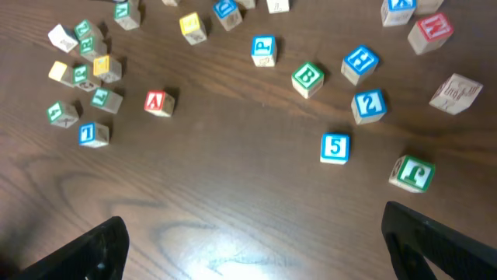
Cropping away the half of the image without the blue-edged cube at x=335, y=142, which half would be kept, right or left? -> right
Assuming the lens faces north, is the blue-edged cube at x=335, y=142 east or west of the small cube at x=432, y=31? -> west
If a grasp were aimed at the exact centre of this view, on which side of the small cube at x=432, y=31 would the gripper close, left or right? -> left
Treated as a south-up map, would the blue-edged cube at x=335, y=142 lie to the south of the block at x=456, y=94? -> no
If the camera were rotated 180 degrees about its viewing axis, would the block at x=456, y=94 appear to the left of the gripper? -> yes
